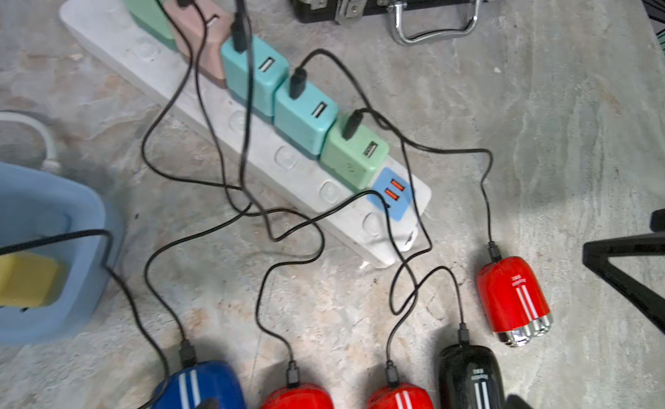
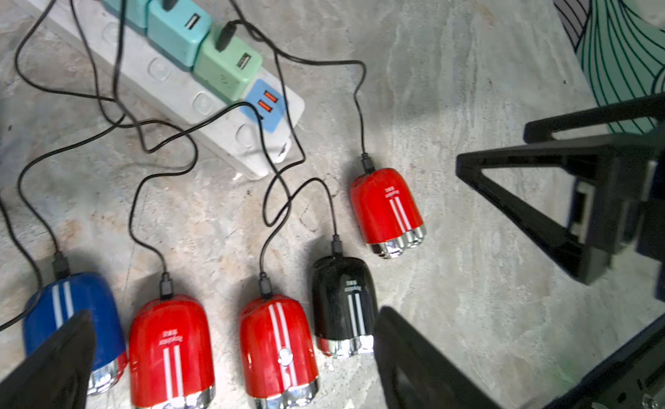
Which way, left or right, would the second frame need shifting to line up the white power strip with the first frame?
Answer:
right
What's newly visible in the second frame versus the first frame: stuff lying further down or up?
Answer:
down
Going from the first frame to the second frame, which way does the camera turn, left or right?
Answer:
right
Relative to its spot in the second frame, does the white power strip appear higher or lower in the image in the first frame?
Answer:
lower
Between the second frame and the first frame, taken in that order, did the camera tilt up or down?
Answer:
up
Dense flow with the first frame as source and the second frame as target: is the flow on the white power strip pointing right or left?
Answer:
left
